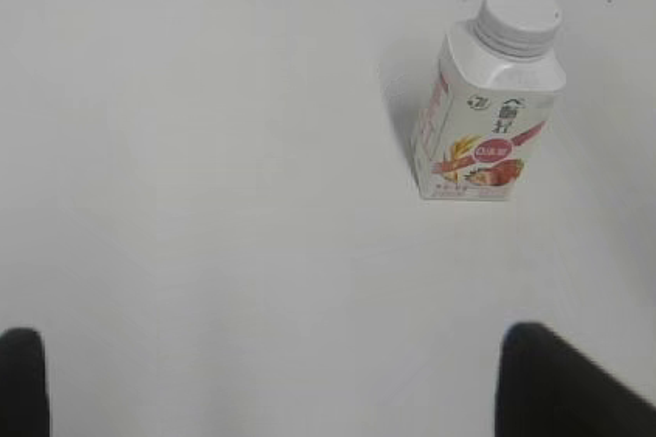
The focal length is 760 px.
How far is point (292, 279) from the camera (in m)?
0.400
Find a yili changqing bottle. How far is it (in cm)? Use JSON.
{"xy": [487, 113], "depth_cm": 40.4}
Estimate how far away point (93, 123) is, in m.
0.468
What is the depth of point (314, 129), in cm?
47.5
